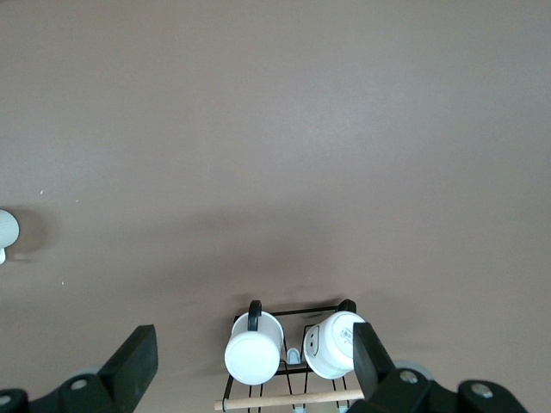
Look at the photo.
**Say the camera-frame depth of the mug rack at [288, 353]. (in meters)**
approximately 0.530 meters

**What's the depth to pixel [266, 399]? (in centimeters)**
approximately 52.5 centimeters

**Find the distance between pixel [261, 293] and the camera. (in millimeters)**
approximately 667 millimeters

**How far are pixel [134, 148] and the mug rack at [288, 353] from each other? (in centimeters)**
approximately 46.1 centimeters

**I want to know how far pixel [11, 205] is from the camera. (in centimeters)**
approximately 65.3 centimeters

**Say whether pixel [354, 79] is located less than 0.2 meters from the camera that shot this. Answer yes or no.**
no

